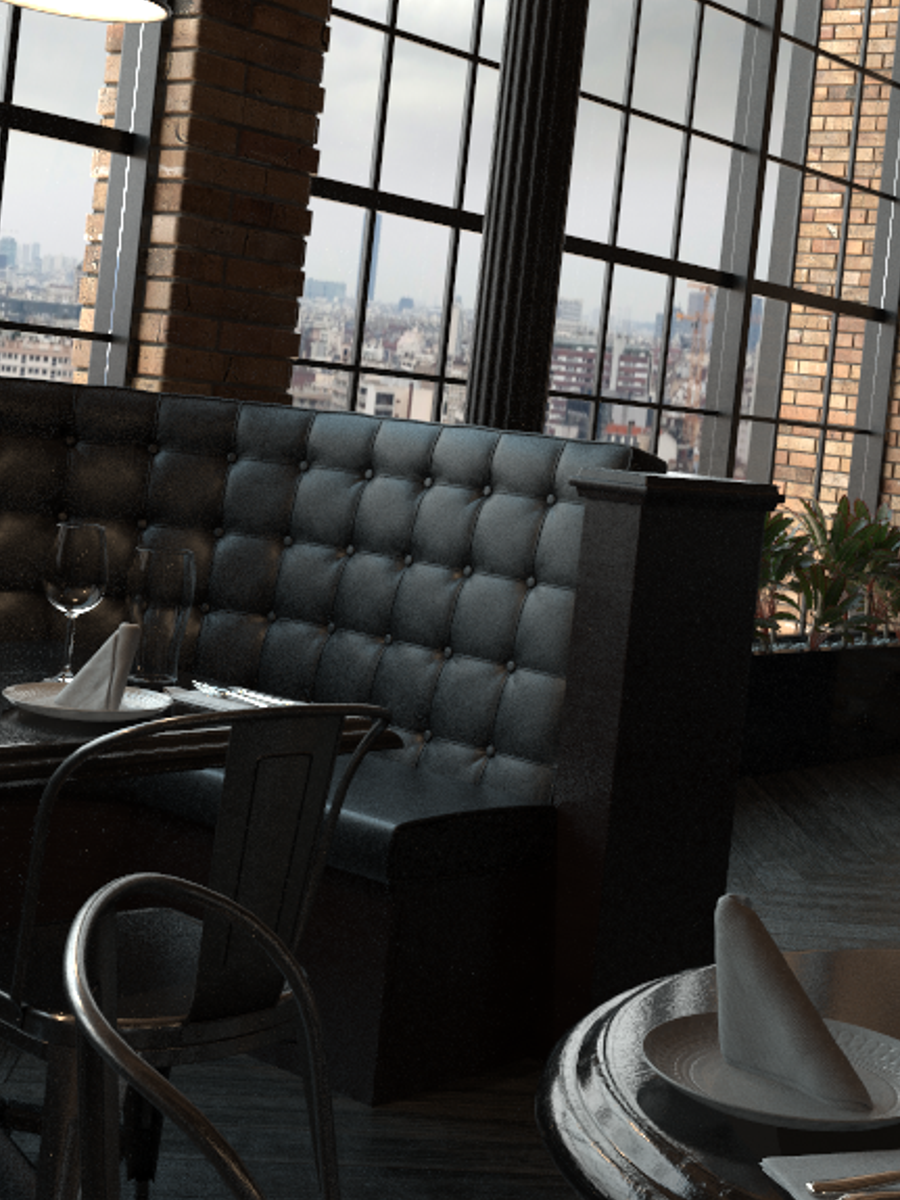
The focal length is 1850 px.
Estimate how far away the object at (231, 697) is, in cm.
283.6
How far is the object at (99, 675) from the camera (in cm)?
263.4
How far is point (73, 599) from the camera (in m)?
2.785
